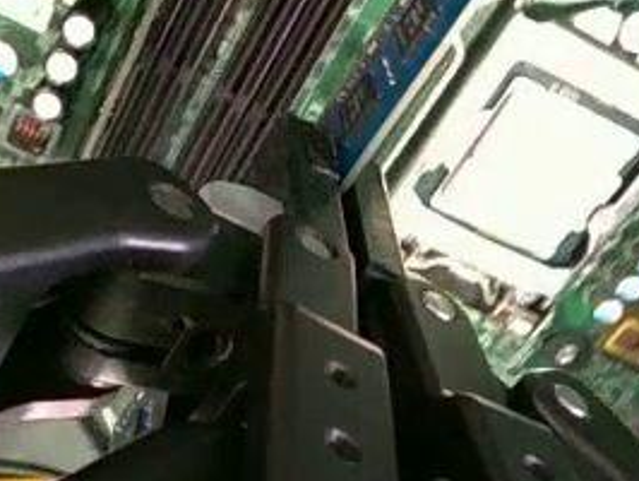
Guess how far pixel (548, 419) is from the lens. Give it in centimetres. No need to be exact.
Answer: 12cm.
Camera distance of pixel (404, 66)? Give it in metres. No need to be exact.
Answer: 0.16m.
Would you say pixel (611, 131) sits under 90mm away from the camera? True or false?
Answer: False.
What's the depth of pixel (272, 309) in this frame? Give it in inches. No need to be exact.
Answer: 4in.
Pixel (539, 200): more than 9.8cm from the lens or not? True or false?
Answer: True.
